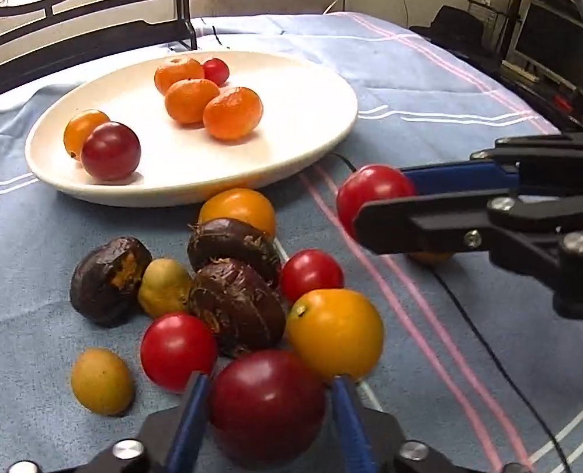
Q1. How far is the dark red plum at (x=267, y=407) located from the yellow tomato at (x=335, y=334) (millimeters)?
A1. Around 35 millimetres, point to point.

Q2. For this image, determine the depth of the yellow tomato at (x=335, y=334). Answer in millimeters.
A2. Close to 118 millimetres.

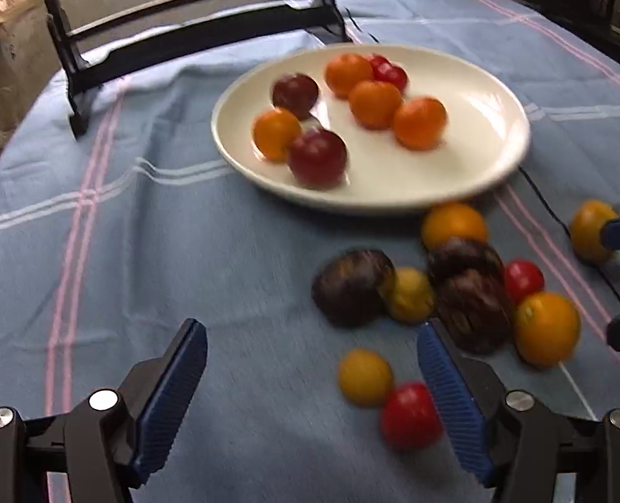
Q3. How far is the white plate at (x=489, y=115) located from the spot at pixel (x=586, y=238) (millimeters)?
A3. Around 150 millimetres, point to point.

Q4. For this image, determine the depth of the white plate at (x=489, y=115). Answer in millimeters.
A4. Close to 289 millimetres.

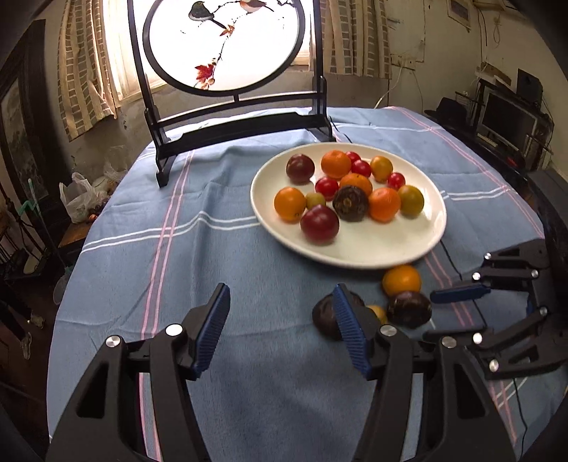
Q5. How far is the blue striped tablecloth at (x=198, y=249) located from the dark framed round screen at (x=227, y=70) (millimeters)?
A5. Around 327 millimetres, point to point.

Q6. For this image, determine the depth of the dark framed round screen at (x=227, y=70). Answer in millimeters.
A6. Close to 310 millimetres.

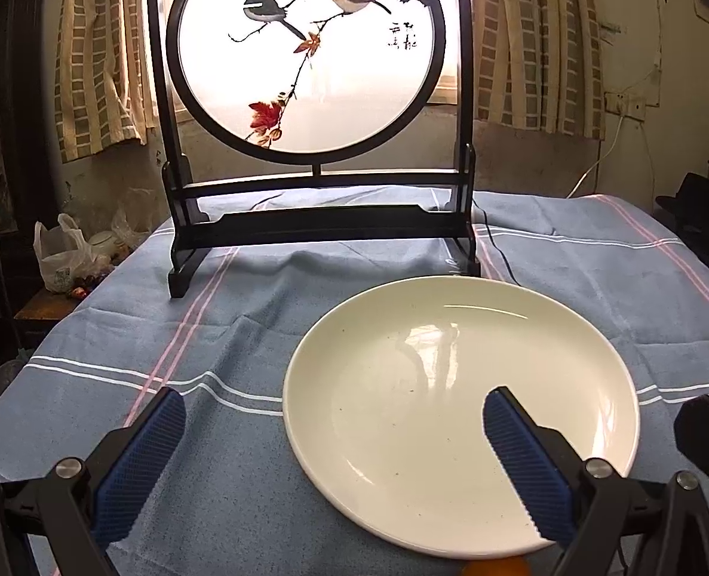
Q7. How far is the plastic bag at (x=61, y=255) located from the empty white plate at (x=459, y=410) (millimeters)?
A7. Around 1150 millimetres, point to point.

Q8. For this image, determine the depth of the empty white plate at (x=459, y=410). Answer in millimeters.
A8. Close to 244 millimetres.

